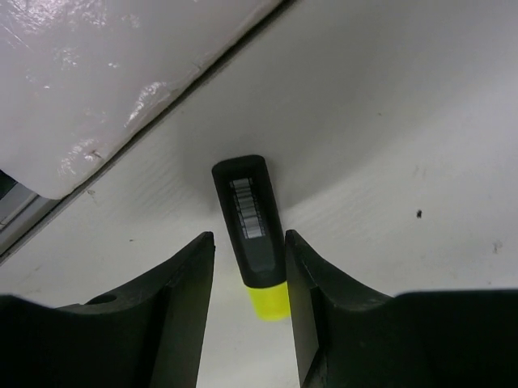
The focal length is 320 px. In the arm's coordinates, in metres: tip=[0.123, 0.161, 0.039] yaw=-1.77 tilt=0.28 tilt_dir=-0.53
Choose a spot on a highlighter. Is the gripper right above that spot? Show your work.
Highlighter: at (250, 218)
Where the gripper would land: (248, 232)
Offset right in the image ~ 0.002 m
Offset up in the image ~ 0.007 m
Image right, in the arm's axes = (cos(yaw), sin(yaw)) = (cos(-1.77), sin(-1.77)) = (-0.198, -0.980)
Image up, in the arm's axes = (-sin(yaw), cos(yaw)) = (0.980, -0.198)
Move = offset right * image right + offset up * image up = 0.002 * (-0.198, -0.980) + 0.007 * (0.980, -0.198) = (0.006, -0.003) m
Target = tip + move = (0.123, 0.161) + (0.006, -0.003) = (0.129, 0.158) m
Length of the move = sqrt(0.006**2 + (-0.003)**2) = 0.007 m
Lined up (within 0.02 m)? 0.007 < 0.02, so yes
